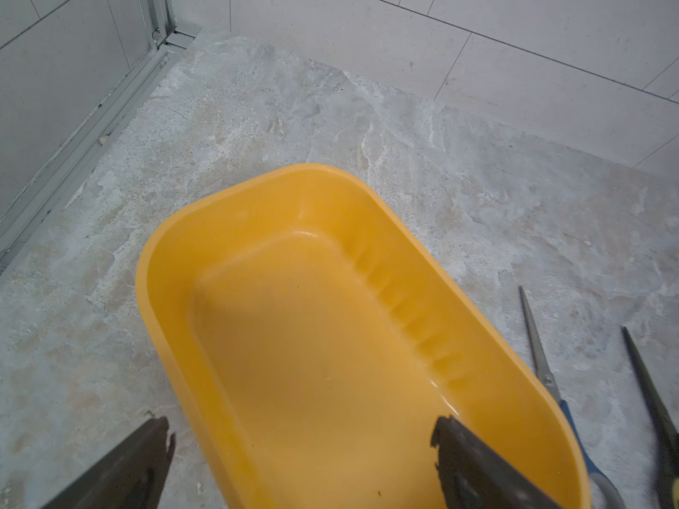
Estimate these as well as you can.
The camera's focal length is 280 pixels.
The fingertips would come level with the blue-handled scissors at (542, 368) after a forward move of 4.2in.
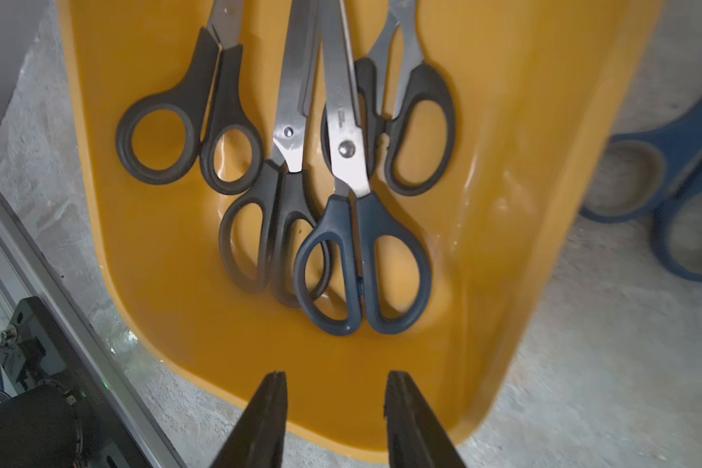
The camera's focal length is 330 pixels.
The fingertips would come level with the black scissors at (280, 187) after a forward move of 3.5in.
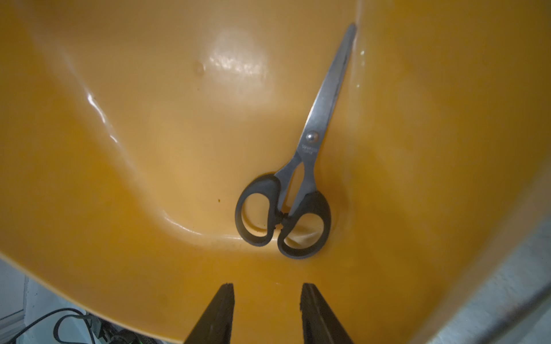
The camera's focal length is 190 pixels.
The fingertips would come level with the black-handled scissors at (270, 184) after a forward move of 1.6in.
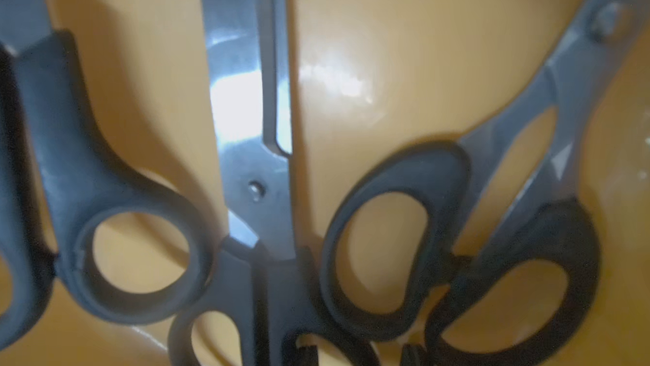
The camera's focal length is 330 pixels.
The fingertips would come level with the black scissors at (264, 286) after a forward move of 0.2in.
